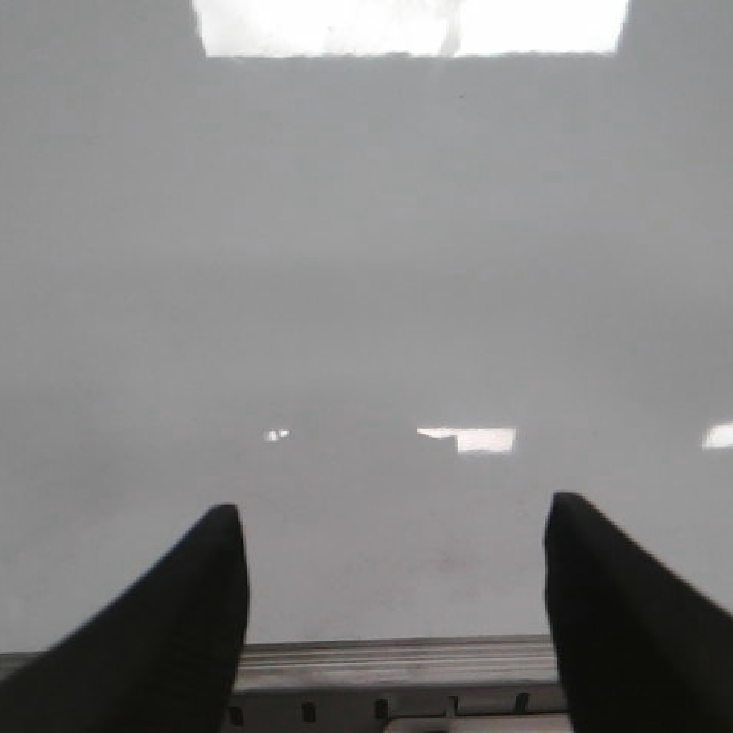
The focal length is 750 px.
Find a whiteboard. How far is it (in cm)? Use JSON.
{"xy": [377, 304], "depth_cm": 31.5}
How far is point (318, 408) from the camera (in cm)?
31.2
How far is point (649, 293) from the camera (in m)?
0.322
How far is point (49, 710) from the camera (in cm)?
6.4
